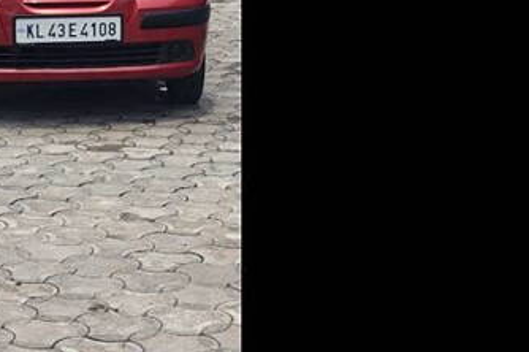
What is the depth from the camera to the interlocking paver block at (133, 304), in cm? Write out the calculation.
Opposite edges: (100, 301), (172, 305)
Real size parallel to the image plane: about 23.6 cm
Apparent size = sqrt((172 - 100)^2 + (305 - 301)^2) = 72 px
Focal length: about 1450 px
Distance from the camera = focal length * real size / apparent size = 1450 * 23.6 / 72 = 475.3 cm
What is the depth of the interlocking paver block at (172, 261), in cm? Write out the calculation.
Opposite edges: (136, 261), (201, 261)
Real size parallel to the image plane: about 23.5 cm
Apparent size = 201 - 136 = 65 px
Distance from the camera = focal length * real size / apparent size = 1450 * 23.5 / 65 = 524.2 cm
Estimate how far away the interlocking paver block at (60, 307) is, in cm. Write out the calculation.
Opposite edges: (28, 307), (98, 301)
Real size parallel to the image plane: about 23.1 cm
Apparent size = sqrt((98 - 28)^2 + (307 - 301)^2) = 70 px
Distance from the camera = focal length * real size / apparent size = 1450 * 23.1 / 70 = 478.5 cm
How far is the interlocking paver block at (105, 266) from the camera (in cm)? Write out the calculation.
Opposite edges: (62, 265), (138, 268)
Real size parallel to the image plane: about 27.2 cm
Apparent size = sqrt((138 - 62)^2 + (268 - 265)^2) = 76 px
Distance from the camera = focal length * real size / apparent size = 1450 * 27.2 / 76 = 518.9 cm
